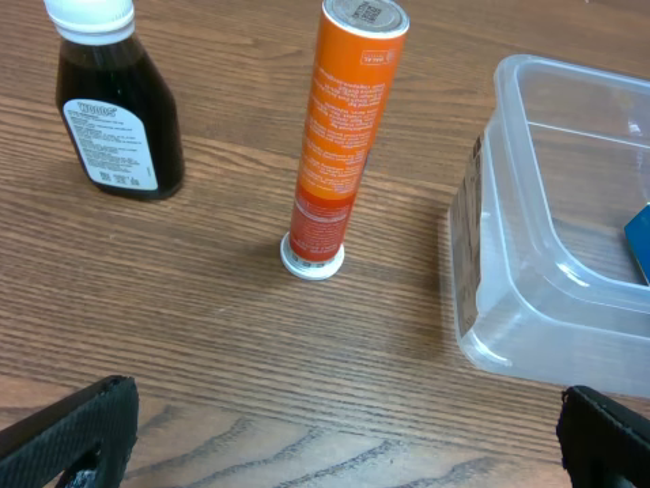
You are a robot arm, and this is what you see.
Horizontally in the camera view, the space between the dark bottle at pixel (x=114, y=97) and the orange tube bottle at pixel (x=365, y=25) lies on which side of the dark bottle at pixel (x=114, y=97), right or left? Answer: Right
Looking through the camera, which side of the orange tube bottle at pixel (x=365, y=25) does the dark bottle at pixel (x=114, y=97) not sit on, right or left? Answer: Right
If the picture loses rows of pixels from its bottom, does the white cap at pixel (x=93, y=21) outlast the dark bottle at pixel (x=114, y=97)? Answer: Yes
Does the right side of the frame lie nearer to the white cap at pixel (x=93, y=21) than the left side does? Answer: No
